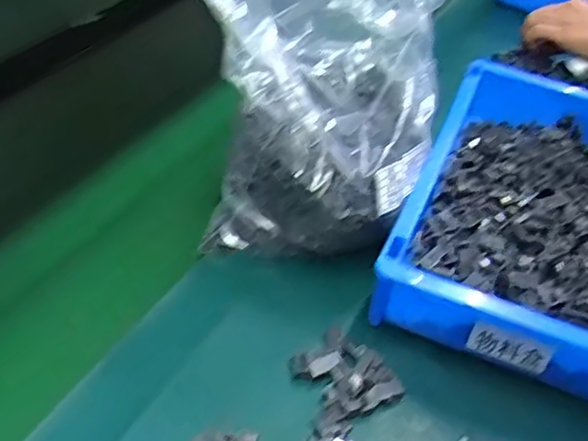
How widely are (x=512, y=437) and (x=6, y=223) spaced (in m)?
0.462

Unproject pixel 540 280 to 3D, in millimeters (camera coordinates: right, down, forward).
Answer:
(174, 43, 466)

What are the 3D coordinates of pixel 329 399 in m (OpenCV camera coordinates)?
(0.022, 0.111, 0.411)

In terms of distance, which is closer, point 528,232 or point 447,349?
point 447,349

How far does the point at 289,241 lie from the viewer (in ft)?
1.622

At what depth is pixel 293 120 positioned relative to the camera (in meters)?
0.446

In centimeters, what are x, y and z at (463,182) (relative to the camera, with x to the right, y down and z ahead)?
(14.0, -3.1, 54.7)

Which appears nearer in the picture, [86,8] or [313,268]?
[313,268]

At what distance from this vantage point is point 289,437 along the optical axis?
39.2cm

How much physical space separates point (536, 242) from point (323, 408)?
212mm

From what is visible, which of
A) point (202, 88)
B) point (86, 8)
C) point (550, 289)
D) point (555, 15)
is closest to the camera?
point (550, 289)

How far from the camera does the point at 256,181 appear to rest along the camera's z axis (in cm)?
48.2

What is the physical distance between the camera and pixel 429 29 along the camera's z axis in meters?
0.497

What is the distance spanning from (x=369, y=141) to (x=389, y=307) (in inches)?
4.48

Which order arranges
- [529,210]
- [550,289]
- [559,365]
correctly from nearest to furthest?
[559,365] → [550,289] → [529,210]

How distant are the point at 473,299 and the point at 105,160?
1.199ft

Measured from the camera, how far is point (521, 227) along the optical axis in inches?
19.96

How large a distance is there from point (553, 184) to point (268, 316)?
0.264 metres

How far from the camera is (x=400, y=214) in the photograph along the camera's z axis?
46.0 centimetres

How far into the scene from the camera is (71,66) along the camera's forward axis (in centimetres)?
60.9

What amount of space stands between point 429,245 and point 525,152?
0.159m

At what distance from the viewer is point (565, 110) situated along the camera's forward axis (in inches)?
23.90

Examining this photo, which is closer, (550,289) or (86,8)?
(550,289)
